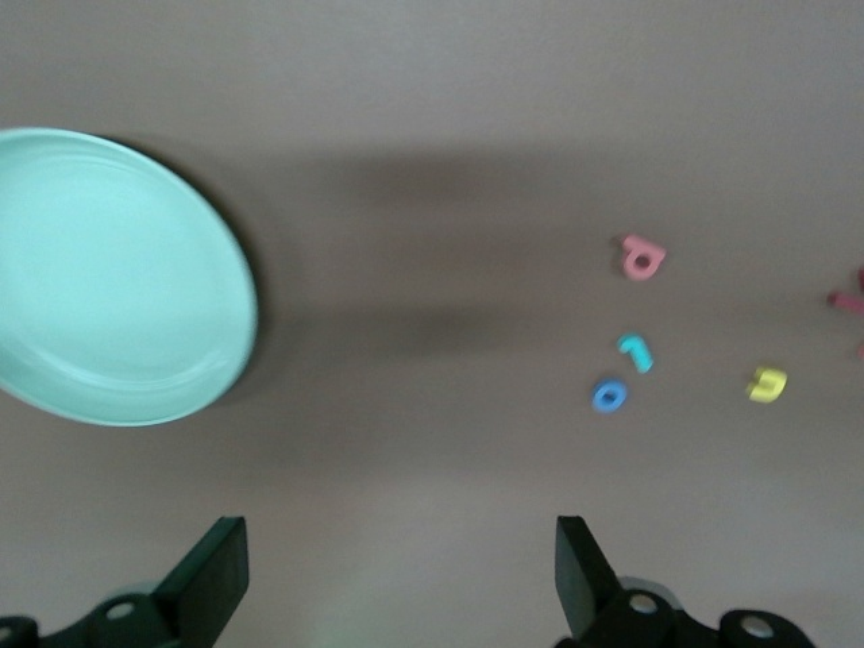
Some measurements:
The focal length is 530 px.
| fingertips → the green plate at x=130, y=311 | 28.5 cm. |
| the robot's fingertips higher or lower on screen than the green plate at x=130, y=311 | Lower. |
